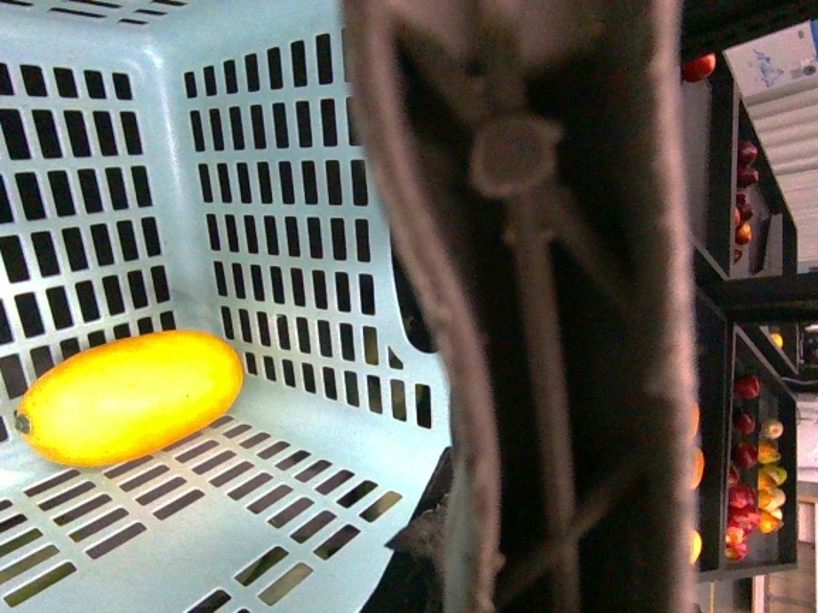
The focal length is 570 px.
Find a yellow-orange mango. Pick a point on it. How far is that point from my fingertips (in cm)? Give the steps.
Where the fingertips would meet: pixel (479, 466), depth ≈ 10.2 cm
Yellow-orange mango: pixel (126, 398), depth ≈ 26.7 cm
Forward = object depth - fingertip depth = 26.7 - 10.2 = 16.5 cm
Right of the fingertips ≈ -15.3 cm
Down from the fingertips ≈ 0.3 cm
Distance = √(forward² + right² + down²) = √(16.5² + (-15.3)² + 0.3²) = 22.5 cm
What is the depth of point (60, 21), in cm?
25.3
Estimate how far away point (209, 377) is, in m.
0.299
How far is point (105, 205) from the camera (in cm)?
28.7
